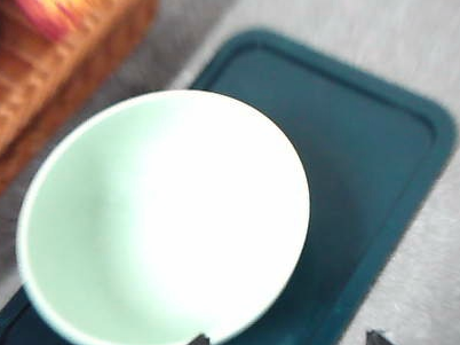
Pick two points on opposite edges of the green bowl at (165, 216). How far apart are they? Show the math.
Physical size ≈ 13.3 cm
Edges: (18, 261), (307, 187)
Size in the image = sqrt((307 - 18)^2 + (261 - 187)^2) = 298 px
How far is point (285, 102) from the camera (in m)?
0.32
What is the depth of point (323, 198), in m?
0.29
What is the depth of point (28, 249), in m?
0.23
